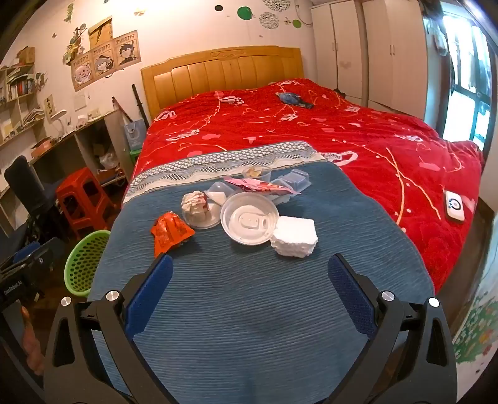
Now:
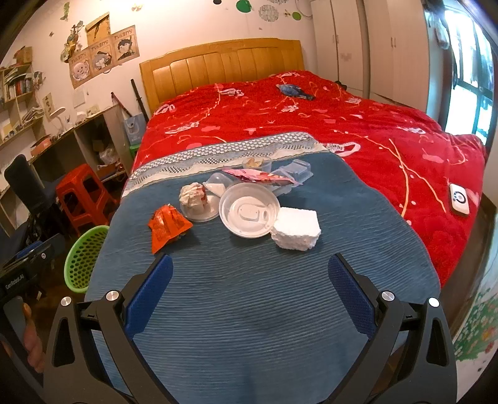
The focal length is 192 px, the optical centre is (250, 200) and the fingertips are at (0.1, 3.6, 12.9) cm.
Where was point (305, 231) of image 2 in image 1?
[303, 238]
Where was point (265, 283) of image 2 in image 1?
[264, 288]
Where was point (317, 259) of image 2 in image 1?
[314, 266]
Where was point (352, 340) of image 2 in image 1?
[349, 342]
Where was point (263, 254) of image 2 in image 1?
[262, 260]
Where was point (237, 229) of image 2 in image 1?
[237, 236]
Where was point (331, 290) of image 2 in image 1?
[328, 294]
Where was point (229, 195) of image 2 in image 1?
[231, 204]
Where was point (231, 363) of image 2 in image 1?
[232, 365]
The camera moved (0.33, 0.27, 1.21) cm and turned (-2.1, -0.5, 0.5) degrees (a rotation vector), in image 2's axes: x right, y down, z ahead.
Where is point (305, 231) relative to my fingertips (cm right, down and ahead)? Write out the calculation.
Same point in image 1: (303, 238)
Lens distortion: small
Corrected for the turn = (303, 238) rotated by (2.1, 0.5, -0.5) degrees = (305, 230)
Parallax in y = 230 − 231 = -1 px, too small to triangulate
Depth ≈ 24.0 cm
Right of the camera ≈ 7.1 cm
Down from the camera ≈ 3.9 cm
From the fingertips = (right, down, depth) − fingertips = (7.1, 3.9, 24.0) − (0.1, 3.6, 12.9) = (7.0, 0.3, 11.1) cm
Would the fingertips close on that exact spot? no
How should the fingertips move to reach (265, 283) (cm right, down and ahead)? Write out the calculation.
Same point in image 1: (264, 288)
Lens distortion: small
Corrected for the turn = (264, 288) rotated by (2.1, 0.5, -0.5) degrees = (266, 280)
Parallax in y = 280 − 283 = -3 px, too small to triangulate
Depth ≈ 22.5 cm
Right of the camera ≈ 1.8 cm
Down from the camera ≈ 10.4 cm
From the fingertips = (right, down, depth) − fingertips = (1.8, 10.4, 22.5) − (0.1, 3.6, 12.9) = (1.7, 6.8, 9.6) cm
Would the fingertips close on that exact spot? no
